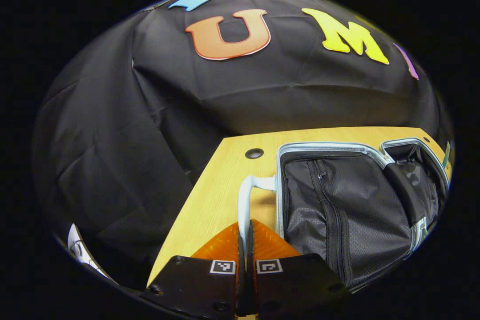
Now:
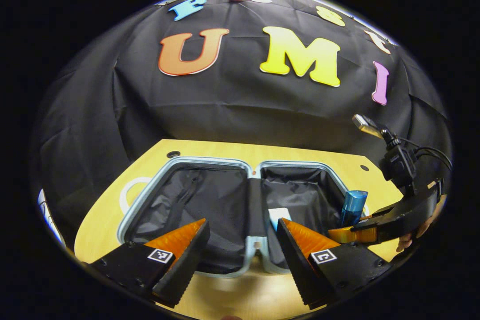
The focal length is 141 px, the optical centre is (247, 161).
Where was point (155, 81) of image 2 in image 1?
[200, 70]
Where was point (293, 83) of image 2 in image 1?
[358, 60]
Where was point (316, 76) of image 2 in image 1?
[371, 54]
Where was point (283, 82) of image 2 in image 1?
[349, 59]
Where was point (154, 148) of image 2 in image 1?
[221, 150]
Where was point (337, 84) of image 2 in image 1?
[387, 62]
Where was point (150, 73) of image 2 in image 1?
[188, 62]
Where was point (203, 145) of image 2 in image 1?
[285, 136]
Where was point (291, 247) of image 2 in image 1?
on the gripper
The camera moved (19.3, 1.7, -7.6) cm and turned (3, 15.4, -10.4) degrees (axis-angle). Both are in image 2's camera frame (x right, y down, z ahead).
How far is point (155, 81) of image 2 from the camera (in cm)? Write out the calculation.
Same point in image 1: (200, 70)
Lens distortion: too large to triangulate
Depth by eye ≈ 41.0 cm
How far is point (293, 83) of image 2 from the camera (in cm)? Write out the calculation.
Same point in image 1: (358, 60)
Lens distortion: too large to triangulate
Depth by eye ≈ 43.0 cm
